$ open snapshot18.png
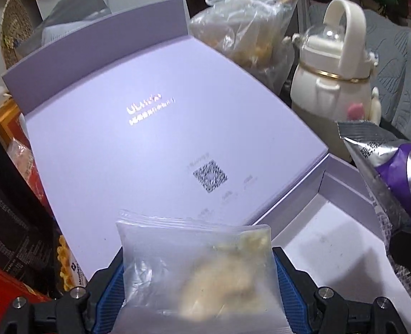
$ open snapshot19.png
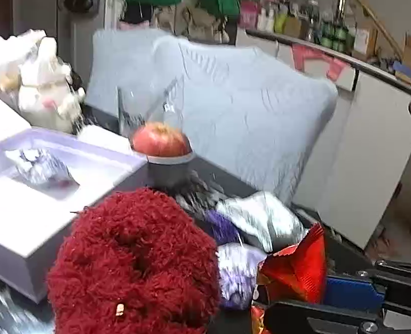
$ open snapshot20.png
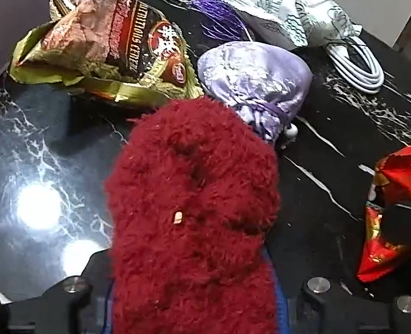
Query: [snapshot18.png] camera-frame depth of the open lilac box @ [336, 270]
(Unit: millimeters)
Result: 153 mm
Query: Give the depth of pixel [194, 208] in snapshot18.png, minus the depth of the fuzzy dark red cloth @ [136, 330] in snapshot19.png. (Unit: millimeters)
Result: 73 mm
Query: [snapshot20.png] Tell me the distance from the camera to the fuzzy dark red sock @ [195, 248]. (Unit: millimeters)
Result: 80 mm
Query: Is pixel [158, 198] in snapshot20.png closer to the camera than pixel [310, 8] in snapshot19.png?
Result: yes
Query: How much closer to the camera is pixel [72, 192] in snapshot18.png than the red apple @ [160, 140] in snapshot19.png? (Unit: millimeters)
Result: 271 mm
